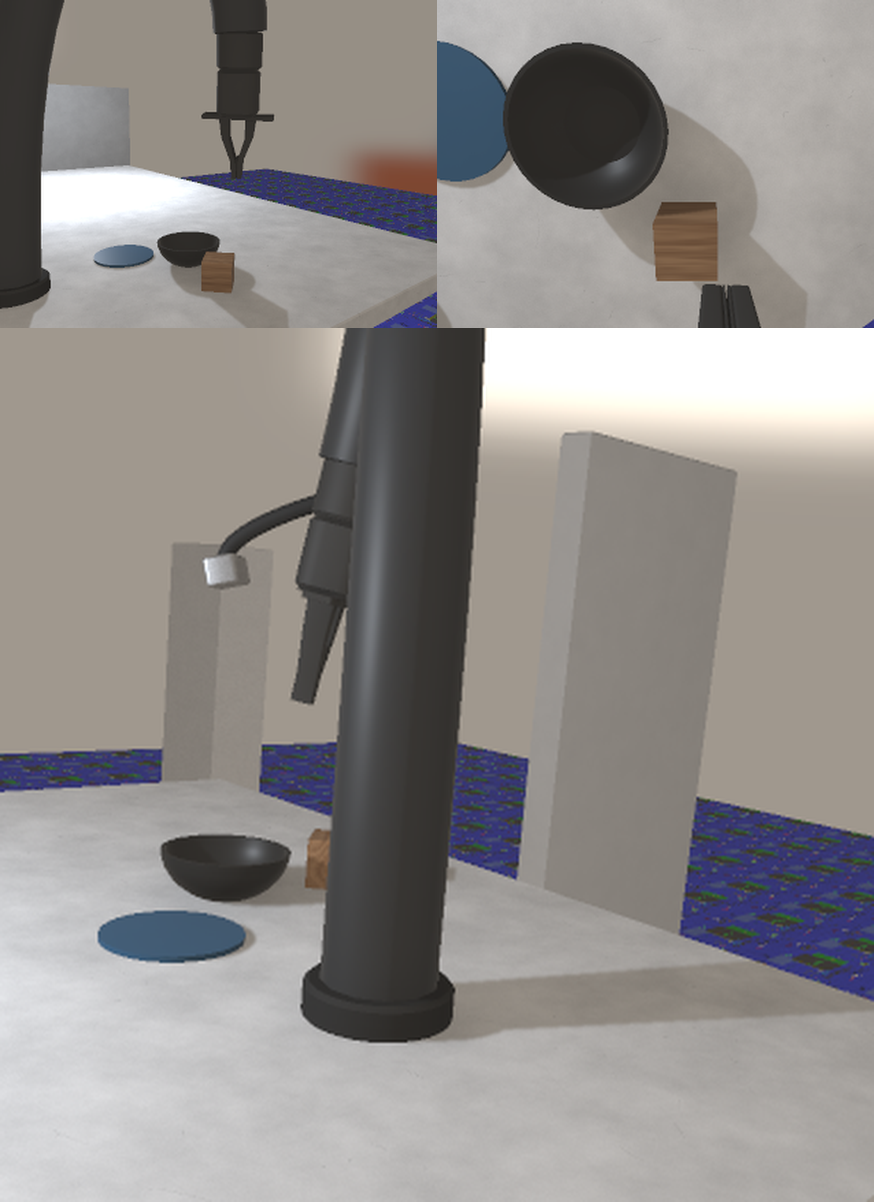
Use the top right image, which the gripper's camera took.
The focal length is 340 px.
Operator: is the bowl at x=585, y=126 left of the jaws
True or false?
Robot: true
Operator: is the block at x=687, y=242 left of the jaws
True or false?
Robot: true
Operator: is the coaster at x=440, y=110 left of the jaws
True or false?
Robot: true
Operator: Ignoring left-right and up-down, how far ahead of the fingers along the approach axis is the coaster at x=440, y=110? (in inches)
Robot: 6.2 in
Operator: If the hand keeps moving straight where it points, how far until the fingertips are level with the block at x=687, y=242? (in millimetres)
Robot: 102 mm
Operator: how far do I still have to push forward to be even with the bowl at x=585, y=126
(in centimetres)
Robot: 15.2 cm
